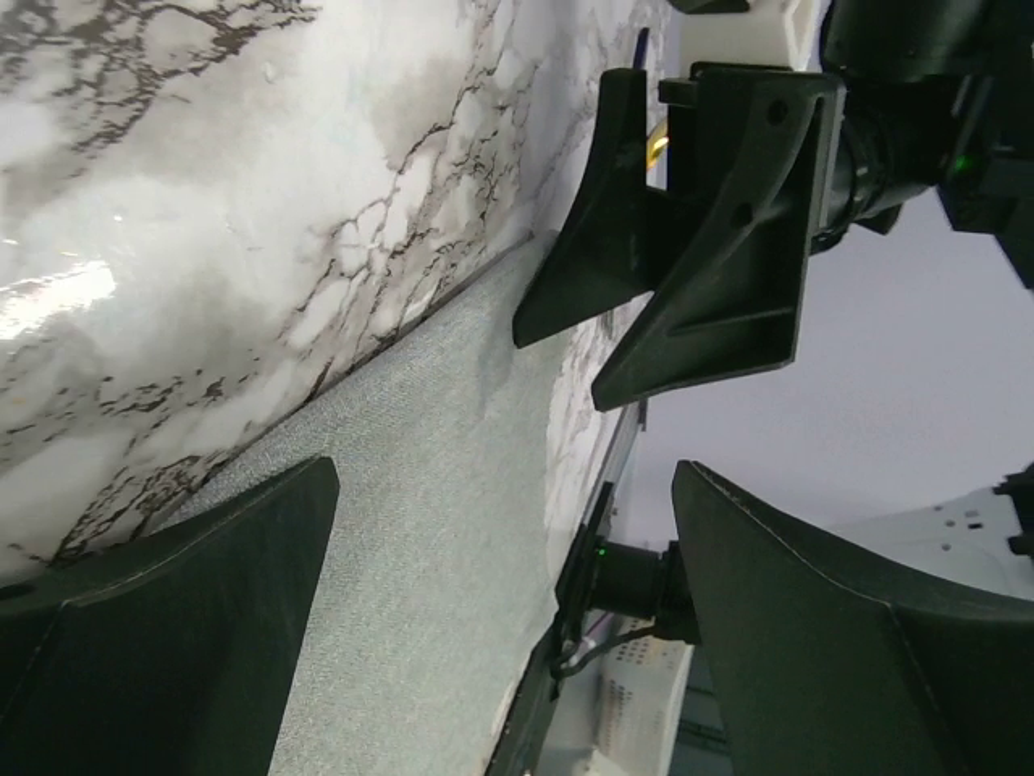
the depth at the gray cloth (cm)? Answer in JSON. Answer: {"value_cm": 23.8}
